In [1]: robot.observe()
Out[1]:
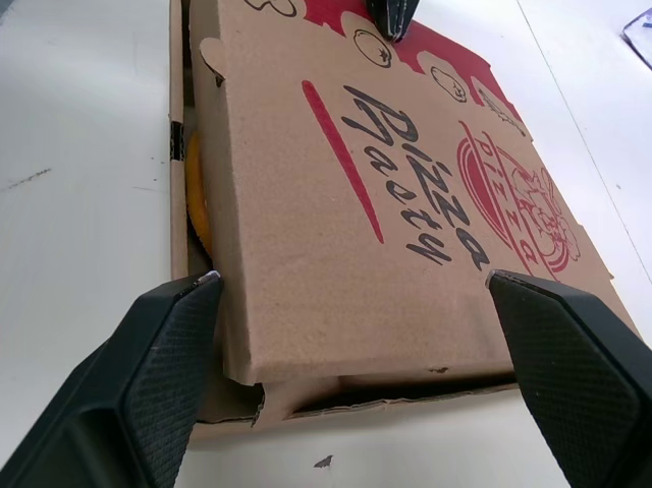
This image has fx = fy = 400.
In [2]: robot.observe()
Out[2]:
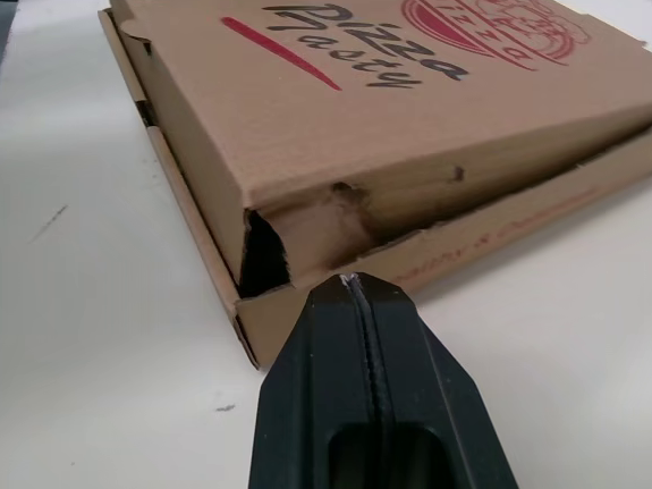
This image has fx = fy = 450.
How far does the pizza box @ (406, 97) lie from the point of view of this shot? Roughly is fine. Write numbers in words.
thirteen centimetres
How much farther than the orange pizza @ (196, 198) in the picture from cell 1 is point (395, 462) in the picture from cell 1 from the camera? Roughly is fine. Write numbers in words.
two centimetres
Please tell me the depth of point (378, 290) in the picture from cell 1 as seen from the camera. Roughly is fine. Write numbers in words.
ten centimetres
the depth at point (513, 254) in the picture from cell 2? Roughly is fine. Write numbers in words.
seventeen centimetres
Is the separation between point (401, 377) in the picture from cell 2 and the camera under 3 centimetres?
no
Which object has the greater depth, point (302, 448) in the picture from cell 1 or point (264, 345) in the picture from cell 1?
point (302, 448) in the picture from cell 1
